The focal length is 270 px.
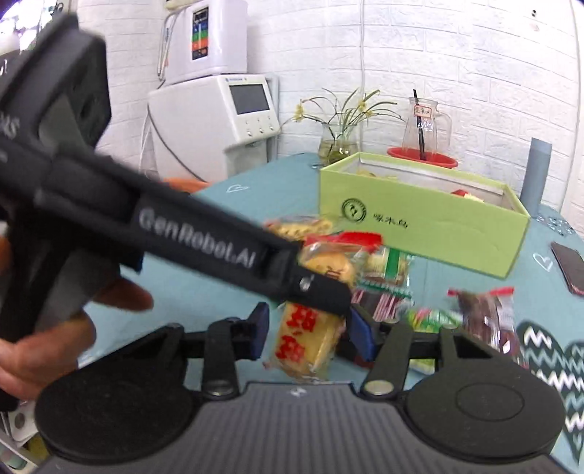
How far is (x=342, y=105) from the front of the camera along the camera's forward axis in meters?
0.752

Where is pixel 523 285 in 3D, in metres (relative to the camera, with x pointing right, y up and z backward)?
(0.292, -0.057, -0.266)

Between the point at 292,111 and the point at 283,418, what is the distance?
925 millimetres

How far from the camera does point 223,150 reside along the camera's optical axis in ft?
2.464

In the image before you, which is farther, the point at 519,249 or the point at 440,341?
the point at 519,249

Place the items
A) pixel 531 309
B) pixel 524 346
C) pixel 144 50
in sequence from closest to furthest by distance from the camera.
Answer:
pixel 524 346 < pixel 531 309 < pixel 144 50

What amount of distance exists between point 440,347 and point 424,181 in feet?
1.361

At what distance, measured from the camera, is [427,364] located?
0.170 metres

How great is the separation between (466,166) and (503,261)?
49.8 cm

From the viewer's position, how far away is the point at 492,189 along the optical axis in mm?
368

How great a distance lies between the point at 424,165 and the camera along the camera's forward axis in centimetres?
41.7

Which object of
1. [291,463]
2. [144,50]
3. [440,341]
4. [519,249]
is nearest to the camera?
[291,463]

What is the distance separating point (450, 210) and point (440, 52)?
57.7 centimetres

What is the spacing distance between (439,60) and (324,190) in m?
0.578

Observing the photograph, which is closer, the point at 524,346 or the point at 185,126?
the point at 524,346

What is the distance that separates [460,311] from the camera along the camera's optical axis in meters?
0.224

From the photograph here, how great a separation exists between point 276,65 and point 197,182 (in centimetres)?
48.2

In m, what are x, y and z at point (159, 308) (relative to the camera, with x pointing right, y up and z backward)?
(-0.149, -0.069, -0.252)

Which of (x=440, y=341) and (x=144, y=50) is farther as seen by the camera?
(x=144, y=50)

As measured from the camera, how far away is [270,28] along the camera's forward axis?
71.7 cm

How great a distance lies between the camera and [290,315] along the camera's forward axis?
14.6 centimetres

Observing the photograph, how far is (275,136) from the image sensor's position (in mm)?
902

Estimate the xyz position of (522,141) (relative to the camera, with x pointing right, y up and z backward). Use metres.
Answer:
(0.608, 0.279, -0.521)
